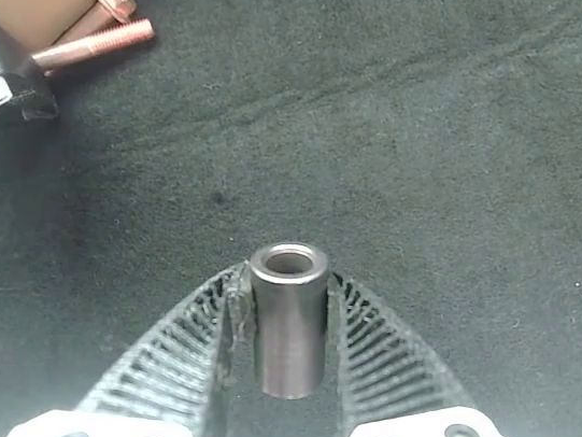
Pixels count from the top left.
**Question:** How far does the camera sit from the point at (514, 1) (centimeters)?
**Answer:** around 20.5 centimeters

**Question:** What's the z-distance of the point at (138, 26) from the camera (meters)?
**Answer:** around 0.232 meters

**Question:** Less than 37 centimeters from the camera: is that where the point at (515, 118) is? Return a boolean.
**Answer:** true

